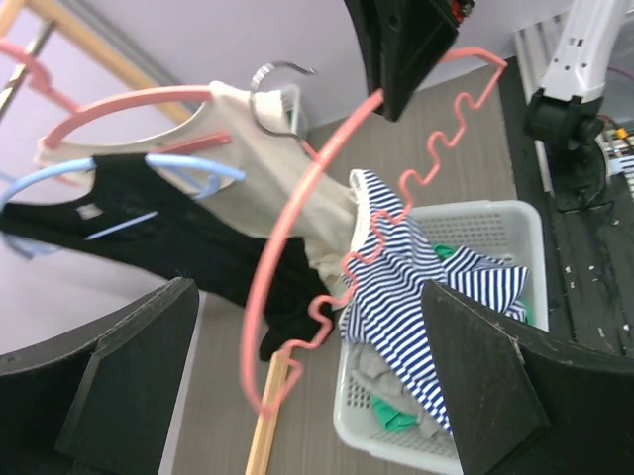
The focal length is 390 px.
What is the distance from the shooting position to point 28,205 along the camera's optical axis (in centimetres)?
42.2

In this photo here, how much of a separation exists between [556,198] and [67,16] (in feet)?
2.252

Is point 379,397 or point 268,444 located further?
point 268,444

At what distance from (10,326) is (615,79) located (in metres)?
1.041

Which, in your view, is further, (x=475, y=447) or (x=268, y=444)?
(x=268, y=444)

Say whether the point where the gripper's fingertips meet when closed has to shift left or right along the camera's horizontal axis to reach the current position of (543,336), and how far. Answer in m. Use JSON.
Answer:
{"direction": "right", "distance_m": 0.056}

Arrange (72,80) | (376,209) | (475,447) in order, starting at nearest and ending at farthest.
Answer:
1. (475,447)
2. (376,209)
3. (72,80)

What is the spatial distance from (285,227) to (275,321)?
43.1 cm

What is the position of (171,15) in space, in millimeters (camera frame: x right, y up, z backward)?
(-299, 459, -788)

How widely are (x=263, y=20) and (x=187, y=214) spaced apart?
1.815ft

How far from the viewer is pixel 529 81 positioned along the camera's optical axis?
0.704m

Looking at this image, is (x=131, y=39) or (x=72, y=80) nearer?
(x=72, y=80)

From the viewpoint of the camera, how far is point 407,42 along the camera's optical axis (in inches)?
10.72

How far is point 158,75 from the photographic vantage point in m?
0.903

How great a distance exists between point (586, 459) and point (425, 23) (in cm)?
27.9

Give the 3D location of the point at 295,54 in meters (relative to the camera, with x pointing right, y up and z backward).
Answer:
(-0.049, 0.406, -0.850)

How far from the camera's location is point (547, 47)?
0.708m

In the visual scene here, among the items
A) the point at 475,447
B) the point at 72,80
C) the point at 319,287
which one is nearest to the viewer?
the point at 475,447

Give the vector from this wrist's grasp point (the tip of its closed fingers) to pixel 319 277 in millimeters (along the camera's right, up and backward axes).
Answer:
(6, -45, -503)

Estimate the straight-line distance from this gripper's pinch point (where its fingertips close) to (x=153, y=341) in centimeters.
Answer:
6.1

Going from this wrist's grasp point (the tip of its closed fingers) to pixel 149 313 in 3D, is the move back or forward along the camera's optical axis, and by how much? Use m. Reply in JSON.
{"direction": "back", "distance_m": 0.044}

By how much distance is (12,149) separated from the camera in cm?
64.5

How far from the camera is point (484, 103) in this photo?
2.425ft

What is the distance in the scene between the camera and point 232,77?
0.923 meters

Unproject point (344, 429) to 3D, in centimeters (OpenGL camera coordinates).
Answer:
(3.6, -26.0, -52.7)

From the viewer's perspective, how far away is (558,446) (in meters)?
0.069

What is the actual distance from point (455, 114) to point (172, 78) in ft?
2.154
